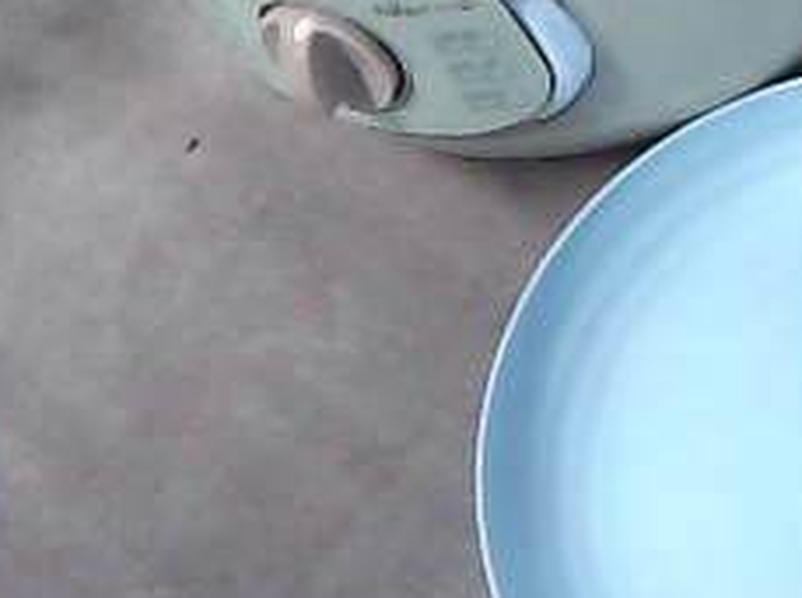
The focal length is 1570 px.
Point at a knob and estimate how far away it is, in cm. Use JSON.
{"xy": [327, 61], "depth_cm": 39.4}
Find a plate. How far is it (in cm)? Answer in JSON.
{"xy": [793, 582], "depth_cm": 37.2}
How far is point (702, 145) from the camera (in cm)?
42.5
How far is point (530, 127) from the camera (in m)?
0.415
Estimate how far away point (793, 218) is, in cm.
42.2
